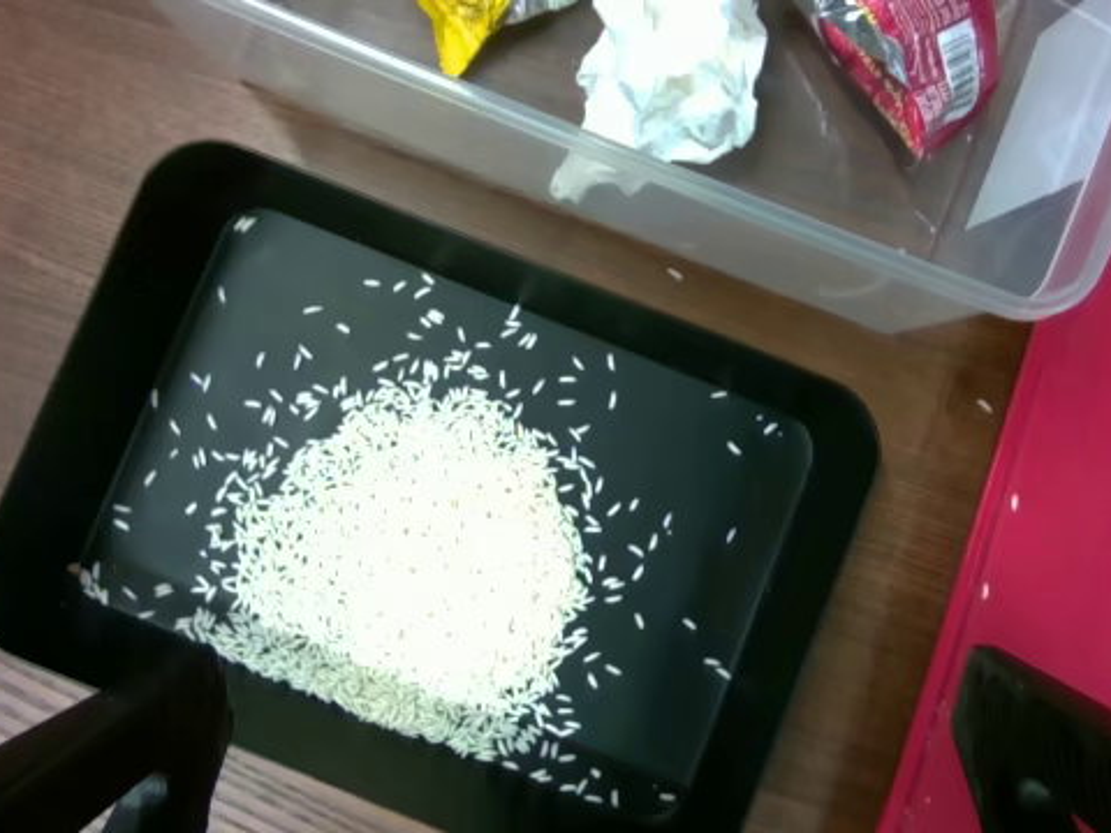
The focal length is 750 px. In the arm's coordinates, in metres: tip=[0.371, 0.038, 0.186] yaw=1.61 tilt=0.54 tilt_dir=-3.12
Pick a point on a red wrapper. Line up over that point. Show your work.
Red wrapper: at (913, 47)
Going straight down, the gripper lands at: (587, 550)
Offset right in the picture: about 0.108 m
Offset up in the picture: about 0.174 m
Picture right, in the arm's axes = (cos(yaw), sin(yaw)) = (cos(1.61), sin(1.61)) = (-0.039, 0.999)
Picture up, in the arm's axes = (-sin(yaw), cos(yaw)) = (-0.999, -0.039)
Move = offset right * picture right + offset up * picture up = 0.108 * (-0.039, 0.999) + 0.174 * (-0.999, -0.039) = (-0.178, 0.101) m
Target = tip + move = (0.371, 0.038) + (-0.178, 0.101) = (0.193, 0.139) m
Length of the move = sqrt((-0.178)^2 + 0.101^2) = 0.205 m
Lined up before the move (within 0.02 m)? 0.205 >= 0.02, so no
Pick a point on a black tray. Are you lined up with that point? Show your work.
Black tray: at (677, 727)
Going straight down, the gripper lands at: (587, 550)
Offset right in the picture: about 0.034 m
Offset up in the picture: about -0.066 m
Picture right, in the arm's axes = (cos(yaw), sin(yaw)) = (cos(1.61), sin(1.61)) = (-0.039, 0.999)
Picture up, in the arm's axes = (-sin(yaw), cos(yaw)) = (-0.999, -0.039)
Move = offset right * picture right + offset up * picture up = 0.034 * (-0.039, 0.999) + (-0.066) * (-0.999, -0.039) = (0.065, 0.037) m
Target = tip + move = (0.371, 0.038) + (0.065, 0.037) = (0.436, 0.075) m
Length of the move = sqrt(0.065^2 + 0.037^2) = 0.075 m
Lined up (within 0.02 m)? 0.075 >= 0.02, so no
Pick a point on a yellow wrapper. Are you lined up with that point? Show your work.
Yellow wrapper: at (466, 35)
Going straight down, the gripper lands at: (587, 550)
Offset right in the picture: about -0.048 m
Offset up in the picture: about 0.195 m
Picture right, in the arm's axes = (cos(yaw), sin(yaw)) = (cos(1.61), sin(1.61)) = (-0.039, 0.999)
Picture up, in the arm's axes = (-sin(yaw), cos(yaw)) = (-0.999, -0.039)
Move = offset right * picture right + offset up * picture up = -0.048 * (-0.039, 0.999) + 0.195 * (-0.999, -0.039) = (-0.193, -0.056) m
Target = tip + move = (0.371, 0.038) + (-0.193, -0.056) = (0.178, -0.018) m
Length of the move = sqrt((-0.193)^2 + (-0.056)^2) = 0.201 m
Lined up (within 0.02 m)? 0.201 >= 0.02, so no
